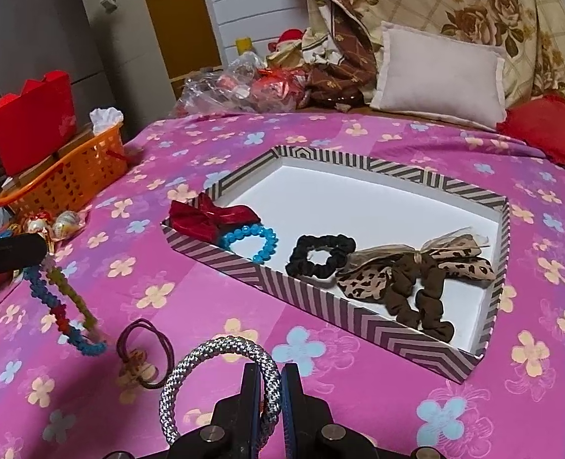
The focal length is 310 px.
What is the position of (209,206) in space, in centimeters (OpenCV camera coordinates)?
(-8.3, -2.8, 34.3)

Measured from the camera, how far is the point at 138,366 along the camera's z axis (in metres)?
0.21

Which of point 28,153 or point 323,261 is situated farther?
point 28,153

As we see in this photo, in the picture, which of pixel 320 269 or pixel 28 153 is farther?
pixel 28 153

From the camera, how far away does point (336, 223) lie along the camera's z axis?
13.05 inches

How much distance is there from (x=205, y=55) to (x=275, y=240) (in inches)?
50.29

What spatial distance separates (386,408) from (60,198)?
623 mm

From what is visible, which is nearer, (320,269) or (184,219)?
(320,269)

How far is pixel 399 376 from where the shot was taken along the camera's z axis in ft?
0.59

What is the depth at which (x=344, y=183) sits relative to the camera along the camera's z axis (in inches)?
15.70

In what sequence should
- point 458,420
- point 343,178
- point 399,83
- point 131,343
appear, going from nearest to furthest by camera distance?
point 458,420 < point 131,343 < point 343,178 < point 399,83

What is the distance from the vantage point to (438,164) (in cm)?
43.4

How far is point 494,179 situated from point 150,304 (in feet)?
1.65

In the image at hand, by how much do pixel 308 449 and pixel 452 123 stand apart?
899 millimetres

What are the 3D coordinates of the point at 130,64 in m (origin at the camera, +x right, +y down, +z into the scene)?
(-0.826, -1.009, 1.421)

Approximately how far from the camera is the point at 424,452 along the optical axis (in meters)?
0.05

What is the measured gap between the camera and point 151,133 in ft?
2.55

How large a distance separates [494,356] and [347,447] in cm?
19.2

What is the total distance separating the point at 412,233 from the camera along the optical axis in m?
0.30

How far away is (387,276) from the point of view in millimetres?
237

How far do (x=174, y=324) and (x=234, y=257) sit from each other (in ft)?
0.27

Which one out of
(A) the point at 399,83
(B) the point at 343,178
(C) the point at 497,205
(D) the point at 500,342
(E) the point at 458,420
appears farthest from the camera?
(A) the point at 399,83

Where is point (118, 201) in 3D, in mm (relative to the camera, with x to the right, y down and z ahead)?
(-298, -64, 507)
